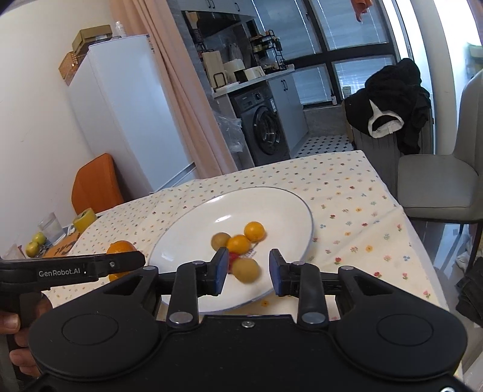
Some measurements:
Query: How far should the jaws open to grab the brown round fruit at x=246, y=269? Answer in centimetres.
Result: roughly 3.1 cm
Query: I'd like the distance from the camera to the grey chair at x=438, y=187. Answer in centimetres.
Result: roughly 63.3 cm
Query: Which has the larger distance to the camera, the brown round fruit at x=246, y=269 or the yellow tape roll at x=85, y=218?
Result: the yellow tape roll
